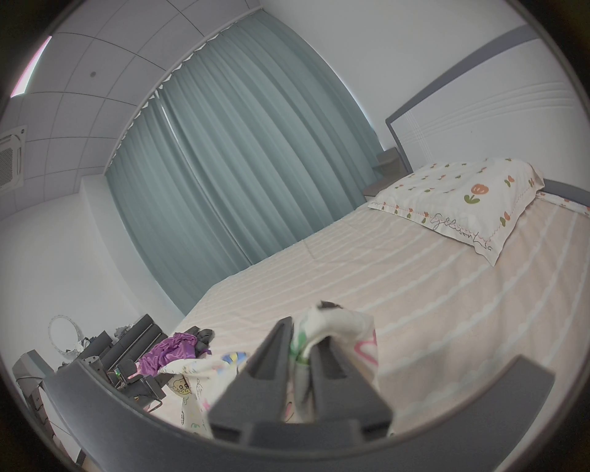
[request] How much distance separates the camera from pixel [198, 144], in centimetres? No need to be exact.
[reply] 130 centimetres.
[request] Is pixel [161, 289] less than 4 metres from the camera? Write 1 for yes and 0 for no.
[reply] 1
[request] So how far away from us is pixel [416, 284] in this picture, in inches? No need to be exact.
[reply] 12 inches.
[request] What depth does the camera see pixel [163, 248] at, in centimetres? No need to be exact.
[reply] 174 centimetres.
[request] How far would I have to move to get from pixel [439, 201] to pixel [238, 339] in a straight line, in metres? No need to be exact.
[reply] 0.77 metres.
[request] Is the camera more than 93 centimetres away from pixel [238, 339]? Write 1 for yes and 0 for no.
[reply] 0
